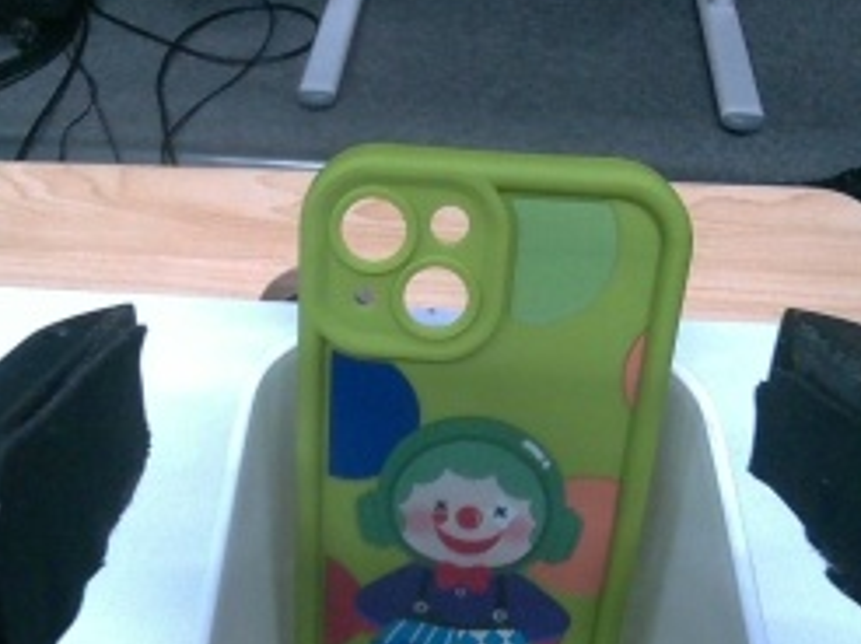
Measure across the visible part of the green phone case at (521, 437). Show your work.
True size ≈ 7.5 cm
Endpoints: (299, 437), (656, 437)
Size in pixels = 656 - 299 = 357 px
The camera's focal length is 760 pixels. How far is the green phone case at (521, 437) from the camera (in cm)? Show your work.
Distance = focal length × true size / size in pixels = 760 × 7.5 / 357 = 16.0 cm
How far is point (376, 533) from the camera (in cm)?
17.2
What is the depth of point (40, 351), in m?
0.080
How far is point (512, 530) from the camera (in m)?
0.169
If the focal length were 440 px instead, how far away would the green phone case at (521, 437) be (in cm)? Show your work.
Distance = focal length × true size / size in pixels = 440 × 7.5 / 357 = 9.2 cm
